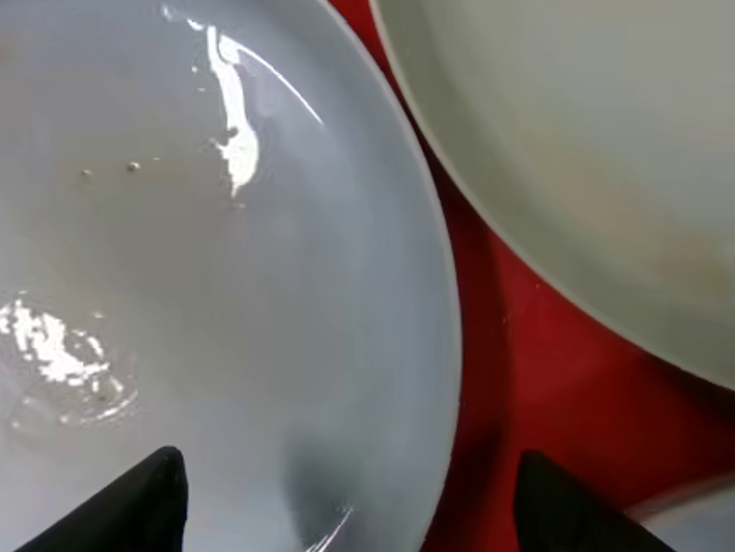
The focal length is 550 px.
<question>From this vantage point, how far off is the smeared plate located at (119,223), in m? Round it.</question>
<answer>approximately 0.12m</answer>
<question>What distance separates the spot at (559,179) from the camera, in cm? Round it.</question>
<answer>approximately 11cm</answer>
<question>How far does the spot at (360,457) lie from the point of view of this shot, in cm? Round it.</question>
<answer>approximately 12cm</answer>
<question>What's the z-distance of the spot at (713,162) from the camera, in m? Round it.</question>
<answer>approximately 0.10m</answer>
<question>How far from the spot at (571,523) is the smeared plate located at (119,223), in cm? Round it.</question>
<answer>approximately 11cm</answer>
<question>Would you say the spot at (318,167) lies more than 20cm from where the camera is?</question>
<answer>nope</answer>
